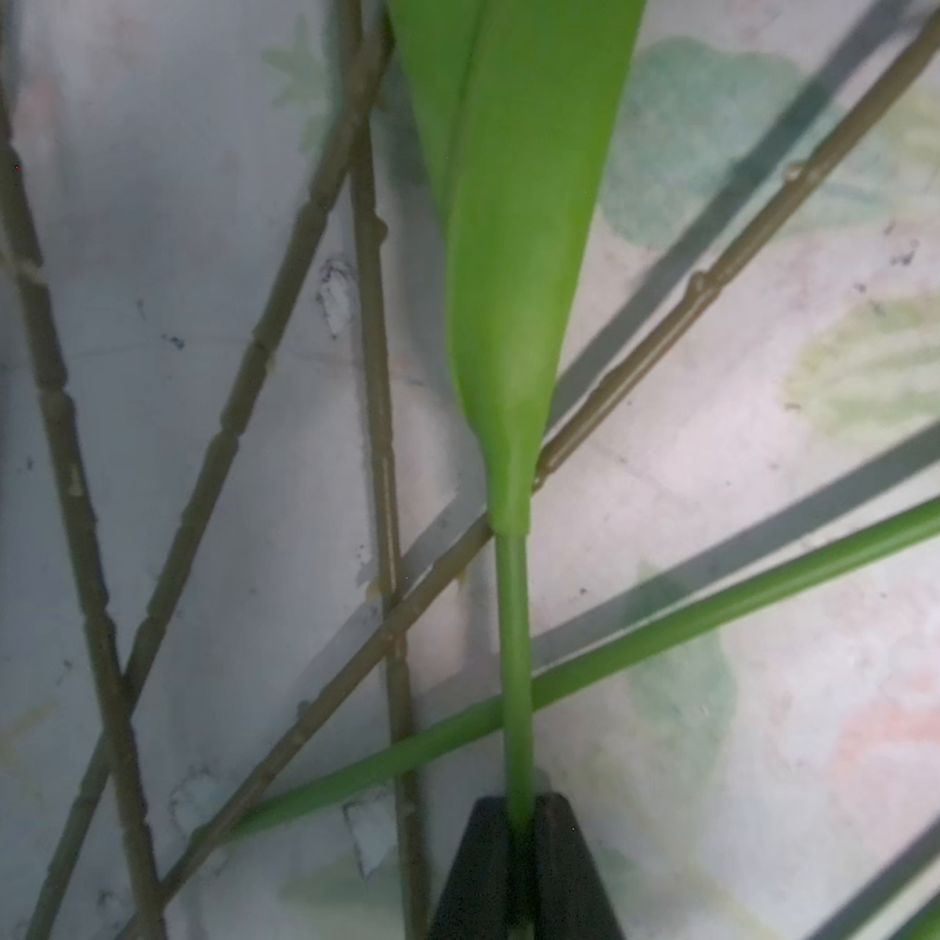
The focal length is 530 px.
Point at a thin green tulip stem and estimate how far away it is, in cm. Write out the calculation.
Location: (518, 638)
Edge pixels: (510, 535), (523, 840)
Size in pixels = √((523 - 510)² + (840 - 535)²) = 305 px
Physical size ≈ 4.6 cm
Depth = focal length · physical size / size in pixels = 530 · 4.6 / 305 = 8.0 cm
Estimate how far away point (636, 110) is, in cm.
8.2
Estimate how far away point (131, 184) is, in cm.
9.3
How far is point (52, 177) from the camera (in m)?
0.094
